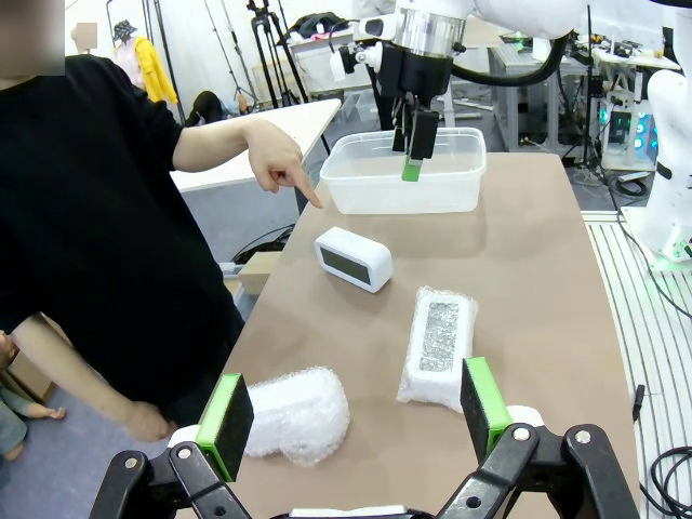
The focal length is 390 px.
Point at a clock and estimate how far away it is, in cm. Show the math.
Location: (359, 260)
Edges: (316, 240), (391, 275)
Apparent span = √((391 − 316)² + (275 − 240)²) = 83 px
Physical span ≈ 14.0 cm
Distance from the camera = focal length × physical span / apparent span = 390 × 14.0 / 83 = 65.8 cm
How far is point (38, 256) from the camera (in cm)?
42.5
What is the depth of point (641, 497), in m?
0.384
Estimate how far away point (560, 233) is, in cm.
65.7
